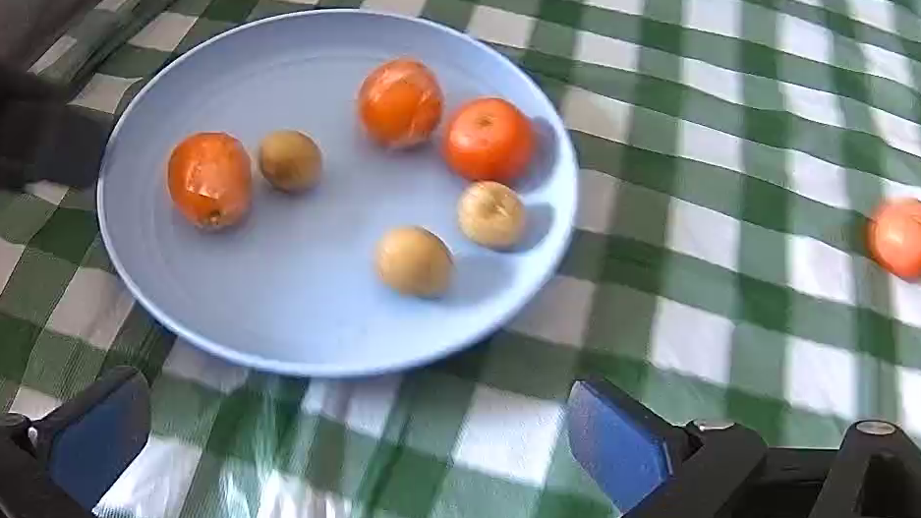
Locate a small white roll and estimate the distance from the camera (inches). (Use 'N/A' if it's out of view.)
N/A
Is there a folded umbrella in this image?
no
